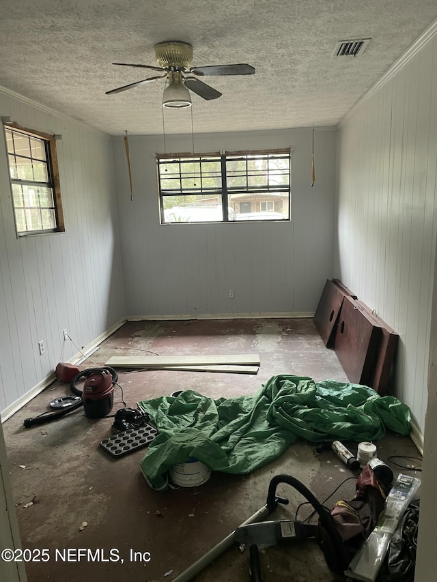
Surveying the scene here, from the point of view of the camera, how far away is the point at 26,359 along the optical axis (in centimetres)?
353

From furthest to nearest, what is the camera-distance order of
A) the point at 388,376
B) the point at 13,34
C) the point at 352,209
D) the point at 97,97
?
1. the point at 352,209
2. the point at 97,97
3. the point at 388,376
4. the point at 13,34

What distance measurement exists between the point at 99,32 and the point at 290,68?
1488 mm

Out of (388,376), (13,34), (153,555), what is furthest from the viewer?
(388,376)

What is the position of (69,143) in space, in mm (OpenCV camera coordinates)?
(-1708, -1688, 4441)

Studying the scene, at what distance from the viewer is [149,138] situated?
5.68 m

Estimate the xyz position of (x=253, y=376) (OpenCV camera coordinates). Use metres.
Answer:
(0.35, 0.85, 3.86)

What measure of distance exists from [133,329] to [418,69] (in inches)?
177

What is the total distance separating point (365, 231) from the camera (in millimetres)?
3938

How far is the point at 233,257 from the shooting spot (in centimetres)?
584

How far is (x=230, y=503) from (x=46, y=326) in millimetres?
2632

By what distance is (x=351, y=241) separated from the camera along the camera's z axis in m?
4.60

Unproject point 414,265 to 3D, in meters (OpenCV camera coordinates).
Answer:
(1.35, -0.18, 2.67)

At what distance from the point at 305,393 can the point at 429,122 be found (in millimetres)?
2021

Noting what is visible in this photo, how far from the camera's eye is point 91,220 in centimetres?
498

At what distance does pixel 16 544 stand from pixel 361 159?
421 centimetres

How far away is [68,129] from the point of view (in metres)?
4.42

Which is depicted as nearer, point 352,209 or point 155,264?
point 352,209

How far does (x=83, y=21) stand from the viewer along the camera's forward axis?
2.21 m

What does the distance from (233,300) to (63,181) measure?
291 cm

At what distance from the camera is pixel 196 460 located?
2.29 m

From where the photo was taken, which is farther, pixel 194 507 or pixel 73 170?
pixel 73 170

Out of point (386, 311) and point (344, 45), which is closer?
point (344, 45)
